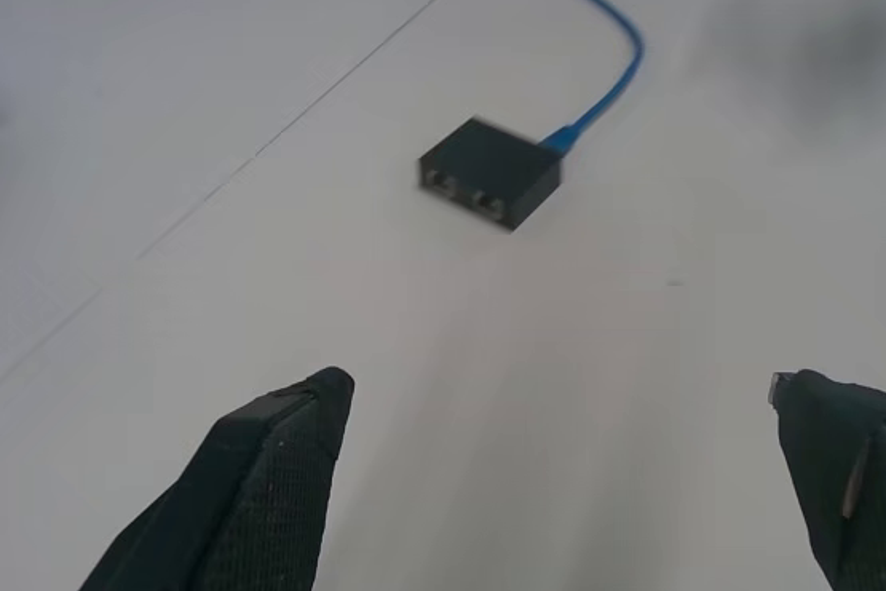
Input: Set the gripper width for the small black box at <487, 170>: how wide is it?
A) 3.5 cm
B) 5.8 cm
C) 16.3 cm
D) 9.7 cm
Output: B) 5.8 cm
